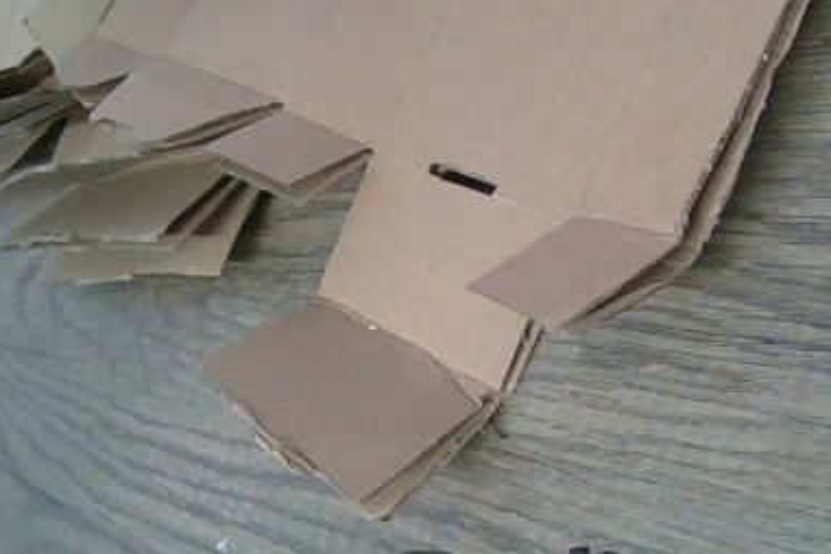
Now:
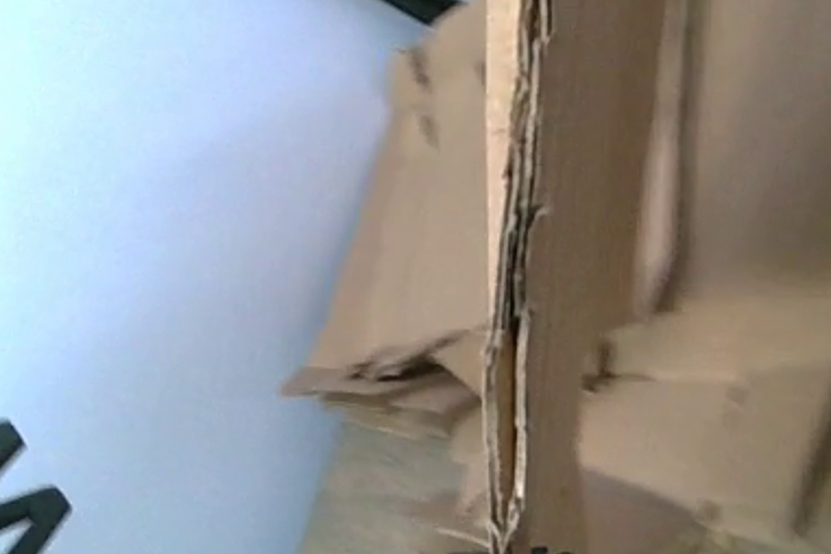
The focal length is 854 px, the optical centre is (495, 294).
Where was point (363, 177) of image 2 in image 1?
out of view
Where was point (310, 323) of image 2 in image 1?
out of view
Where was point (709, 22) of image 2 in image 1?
out of view
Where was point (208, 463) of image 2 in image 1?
out of view
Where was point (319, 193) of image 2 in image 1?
out of view
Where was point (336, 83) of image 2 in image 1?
out of view
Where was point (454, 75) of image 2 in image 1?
out of view
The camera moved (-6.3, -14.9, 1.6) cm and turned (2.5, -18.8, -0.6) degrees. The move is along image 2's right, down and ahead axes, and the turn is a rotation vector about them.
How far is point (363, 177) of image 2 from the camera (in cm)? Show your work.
Match in image 1: out of view, so can't triangulate
Depth by eye ≈ 80.4 cm
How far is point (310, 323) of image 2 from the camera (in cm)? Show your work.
Match in image 1: out of view, so can't triangulate
Depth by eye ≈ 78.4 cm
